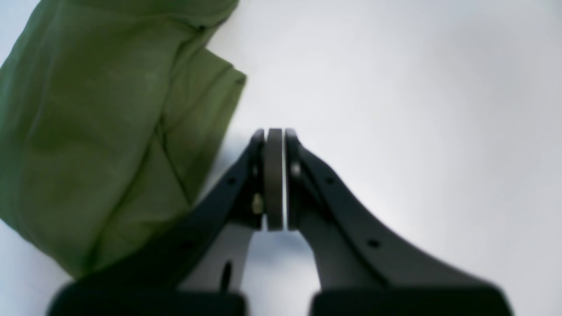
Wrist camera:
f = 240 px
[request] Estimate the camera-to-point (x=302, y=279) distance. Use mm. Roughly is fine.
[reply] Approx. 184 millimetres.
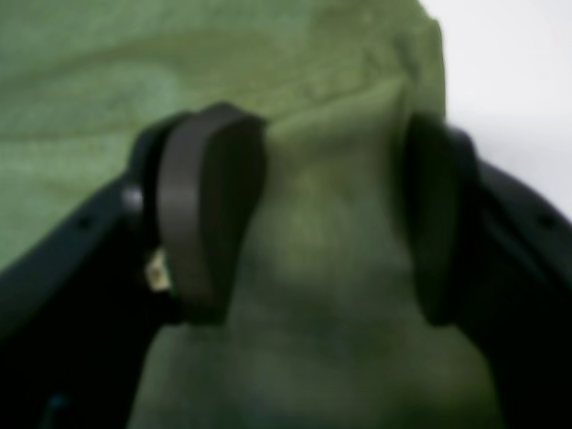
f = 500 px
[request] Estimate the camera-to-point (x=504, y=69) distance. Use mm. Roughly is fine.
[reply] Approx. 144 millimetres.
